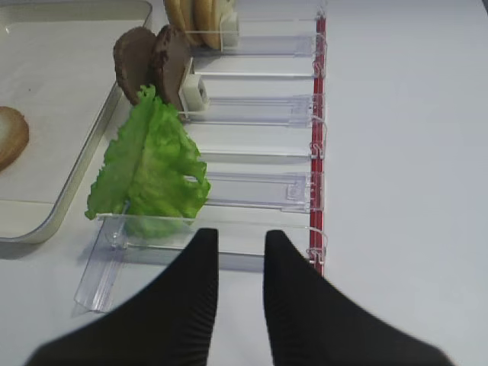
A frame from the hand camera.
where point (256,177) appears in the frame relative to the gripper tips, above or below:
above
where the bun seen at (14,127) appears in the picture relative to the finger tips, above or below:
above
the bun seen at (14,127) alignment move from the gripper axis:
0.241 m to the left, 0.034 m down
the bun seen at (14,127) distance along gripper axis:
0.280 m
